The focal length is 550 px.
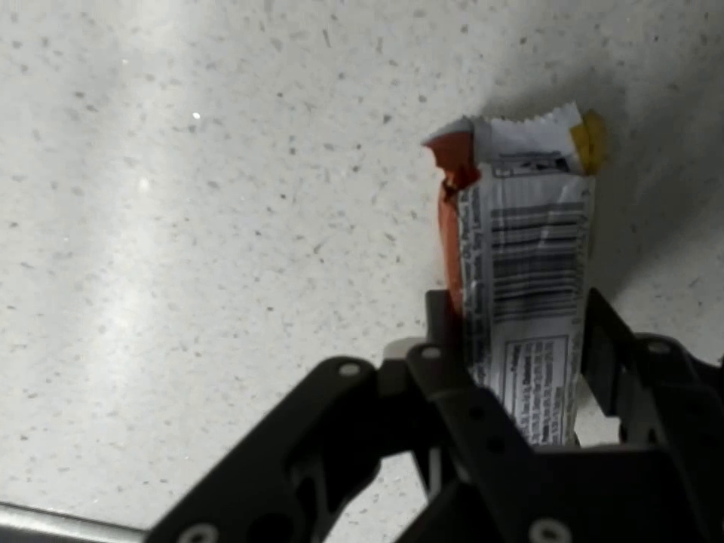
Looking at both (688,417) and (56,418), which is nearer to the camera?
(688,417)

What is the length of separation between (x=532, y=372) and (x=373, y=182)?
72 mm

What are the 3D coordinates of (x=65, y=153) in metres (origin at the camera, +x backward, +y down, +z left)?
(-0.169, -0.034, 0.085)

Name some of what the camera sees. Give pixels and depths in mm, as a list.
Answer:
- orange-and-white wrapped bar (529, 240): 141 mm

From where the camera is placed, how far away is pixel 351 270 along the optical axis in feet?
0.58

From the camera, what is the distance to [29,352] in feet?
0.66

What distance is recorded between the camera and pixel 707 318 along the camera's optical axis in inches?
7.02

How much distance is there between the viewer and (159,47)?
0.504ft

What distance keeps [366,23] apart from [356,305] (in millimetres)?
85

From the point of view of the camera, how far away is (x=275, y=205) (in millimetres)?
170

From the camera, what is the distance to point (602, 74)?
0.483 ft

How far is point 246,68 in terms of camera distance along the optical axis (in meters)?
0.15

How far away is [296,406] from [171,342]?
10.0cm

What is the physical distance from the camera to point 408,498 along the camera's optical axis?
221mm

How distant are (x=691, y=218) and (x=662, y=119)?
0.03m

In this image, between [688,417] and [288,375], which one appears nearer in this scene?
[688,417]

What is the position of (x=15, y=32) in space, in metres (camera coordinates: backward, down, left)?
(-0.155, -0.063, 0.091)

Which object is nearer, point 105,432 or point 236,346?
point 236,346
